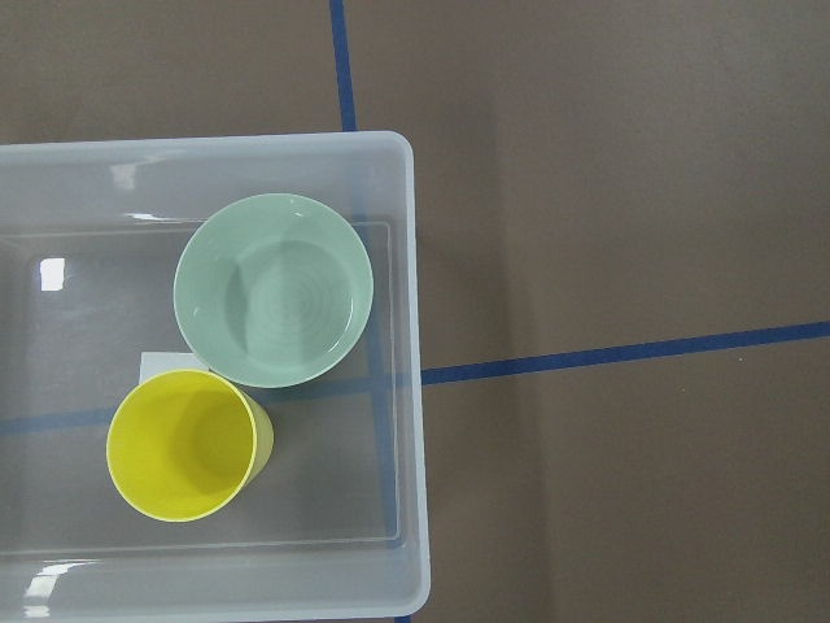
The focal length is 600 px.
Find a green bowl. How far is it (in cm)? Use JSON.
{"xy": [272, 290], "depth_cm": 40.7}
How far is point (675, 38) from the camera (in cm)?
44.5
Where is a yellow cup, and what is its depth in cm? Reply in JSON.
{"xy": [182, 443], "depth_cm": 37.3}
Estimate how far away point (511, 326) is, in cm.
40.5
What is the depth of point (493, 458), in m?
0.389
